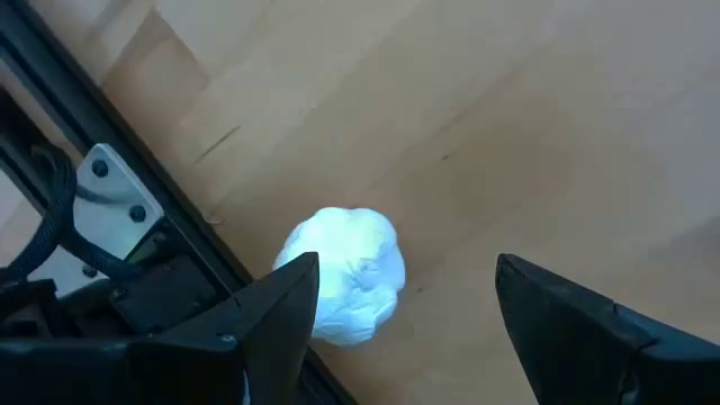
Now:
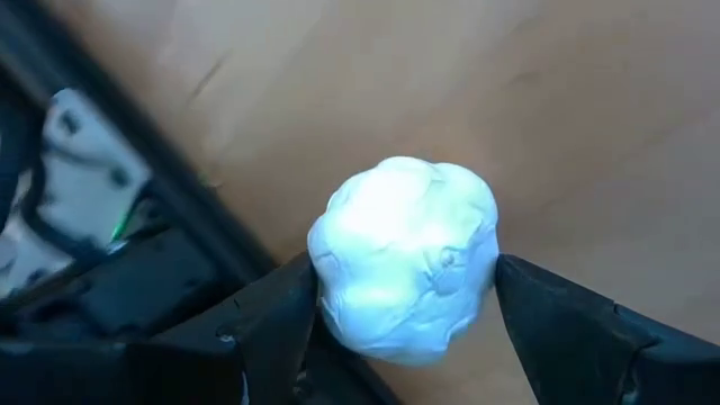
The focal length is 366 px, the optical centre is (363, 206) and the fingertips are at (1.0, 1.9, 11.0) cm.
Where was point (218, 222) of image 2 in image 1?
[215, 250]
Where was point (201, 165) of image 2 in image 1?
[203, 208]
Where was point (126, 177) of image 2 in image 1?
[142, 213]
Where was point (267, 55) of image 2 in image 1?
[271, 129]
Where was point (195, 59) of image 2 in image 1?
[211, 126]
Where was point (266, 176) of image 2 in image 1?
[258, 217]
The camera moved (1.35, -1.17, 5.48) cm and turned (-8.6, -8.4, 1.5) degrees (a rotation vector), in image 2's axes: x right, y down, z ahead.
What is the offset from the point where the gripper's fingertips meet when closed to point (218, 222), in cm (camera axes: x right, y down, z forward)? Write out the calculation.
Same point in image 1: (215, 250)
Lens distortion: small
With the camera's turn undone = (215, 250) rotated by (8.6, 8.4, -1.5) degrees = (276, 197)
Shift in x = 276 − 218 = 58 px
Pixels from centre = 276 − 363 = -87 px
Depth = (focal length × move right − pixels from centre × move ahead) / shift = (366 × 1.35 − (-87) × 5.48) / 58 = (494.1 − (-476.76)) / 58 = 970.86 / 58 = 16.7 cm
Right of the camera = (x − centre x) × depth / focal length = (218 − 363) × 16.7 / 366 = -6.6 cm
Down from the camera = (y − centre y) × depth / focal length = (222 − 206) × 16.7 / 366 = 0.7 cm
Offset = (right, down, depth) − fingertips = (-6.6, 0.7, 16.7) − (1.0, 1.9, 11.0) = (-7.6, -1.2, 5.7) cm
Between the fingers? no
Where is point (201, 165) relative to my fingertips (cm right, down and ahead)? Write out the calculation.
Same point in image 1: (203, 208)
Lens distortion: small
With the camera's turn undone = (203, 208) rotated by (8.6, 8.4, -1.5) degrees = (262, 157)
Shift in x = 262 − 201 = 61 px
Pixels from centre = 262 − 363 = -101 px
Depth = (focal length × move right − pixels from centre × move ahead) / shift = (366 × 1.35 − (-101) × 5.48) / 61 = (494.1 − (-553.48)) / 61 = 1047.58 / 61 = 17.2 cm
Right of the camera = (x − centre x) × depth / focal length = (201 − 363) × 17.2 / 366 = -7.6 cm
Down from the camera = (y − centre y) × depth / focal length = (165 − 206) × 17.2 / 366 = -1.9 cm
Offset = (right, down, depth) − fingertips = (-7.6, -1.9, 17.2) − (1.0, 1.9, 11.0) = (-8.6, -3.8, 6.2) cm
Between the fingers? no
